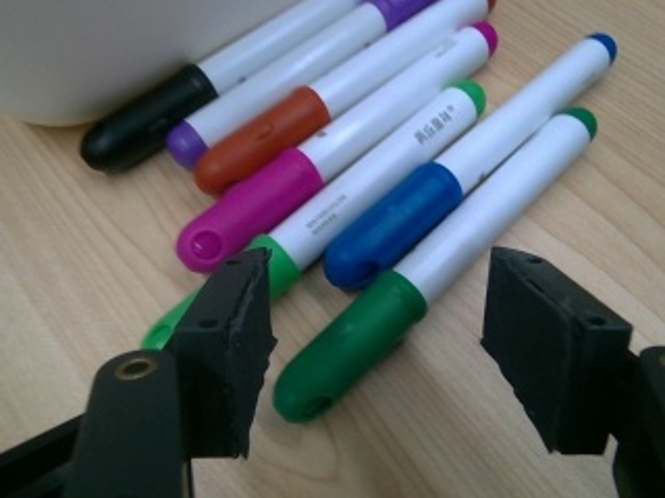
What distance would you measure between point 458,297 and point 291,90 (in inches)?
3.40

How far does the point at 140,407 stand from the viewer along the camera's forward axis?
5.7cm

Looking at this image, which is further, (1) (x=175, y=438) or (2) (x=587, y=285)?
(2) (x=587, y=285)

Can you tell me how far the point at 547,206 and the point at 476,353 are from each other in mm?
56

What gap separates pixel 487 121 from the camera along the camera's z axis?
14.5 cm

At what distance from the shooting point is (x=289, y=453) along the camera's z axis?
0.120 m

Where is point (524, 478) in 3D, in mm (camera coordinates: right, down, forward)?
(51, 60, 117)

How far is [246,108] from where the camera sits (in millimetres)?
147

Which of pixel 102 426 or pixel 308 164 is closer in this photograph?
pixel 102 426

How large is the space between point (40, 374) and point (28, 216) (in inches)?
2.05

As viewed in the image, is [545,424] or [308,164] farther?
[308,164]

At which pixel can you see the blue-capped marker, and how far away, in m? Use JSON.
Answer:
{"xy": [400, 223], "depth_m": 0.129}

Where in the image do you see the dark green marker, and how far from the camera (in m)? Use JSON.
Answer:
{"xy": [358, 333], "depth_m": 0.118}

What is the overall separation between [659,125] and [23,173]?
0.224 metres

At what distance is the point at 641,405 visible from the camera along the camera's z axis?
0.062m

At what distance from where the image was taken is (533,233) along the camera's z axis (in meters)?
0.144

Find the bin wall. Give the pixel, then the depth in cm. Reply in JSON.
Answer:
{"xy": [57, 52], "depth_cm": 12.3}

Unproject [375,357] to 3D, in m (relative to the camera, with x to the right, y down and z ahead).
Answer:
(0.011, 0.029, 0.121)

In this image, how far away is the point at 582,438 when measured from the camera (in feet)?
0.231

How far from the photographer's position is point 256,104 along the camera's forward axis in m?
0.148
